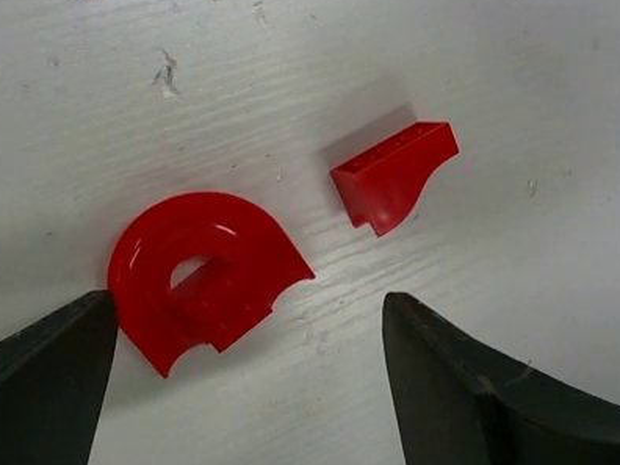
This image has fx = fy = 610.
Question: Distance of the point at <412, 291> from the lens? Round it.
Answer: 19 cm

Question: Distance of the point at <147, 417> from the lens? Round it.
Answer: 17 cm

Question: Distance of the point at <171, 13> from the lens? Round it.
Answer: 15 cm

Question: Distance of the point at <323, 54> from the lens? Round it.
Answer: 17 cm

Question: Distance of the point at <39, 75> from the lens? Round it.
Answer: 14 cm

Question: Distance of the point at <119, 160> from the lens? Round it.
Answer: 15 cm

